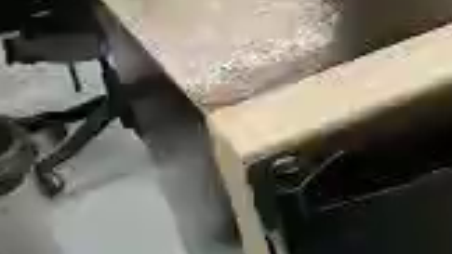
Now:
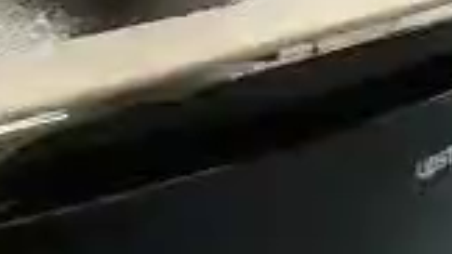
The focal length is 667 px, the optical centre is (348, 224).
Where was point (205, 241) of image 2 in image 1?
out of view
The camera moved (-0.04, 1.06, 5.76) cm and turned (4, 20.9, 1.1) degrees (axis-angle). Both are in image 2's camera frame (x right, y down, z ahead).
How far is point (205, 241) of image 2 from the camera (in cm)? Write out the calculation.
Same point in image 1: out of view, so can't triangulate
Depth by eye ≈ 23.6 cm
